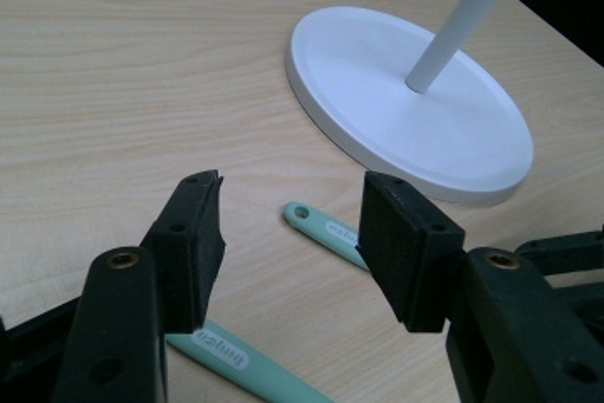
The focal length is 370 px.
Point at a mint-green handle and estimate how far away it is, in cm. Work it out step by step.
Position in the image: (324, 229)
Endpoints: (322, 244), (337, 220)
Size in the image = sqrt((337 - 322)**2 + (244 - 220)**2) = 28 px
Physical size ~ 1.5 cm
Depth = focal length * physical size / size in the image = 370 * 1.5 / 28 = 19.8 cm
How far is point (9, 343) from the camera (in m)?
0.06
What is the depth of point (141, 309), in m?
0.06
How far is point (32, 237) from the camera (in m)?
0.15
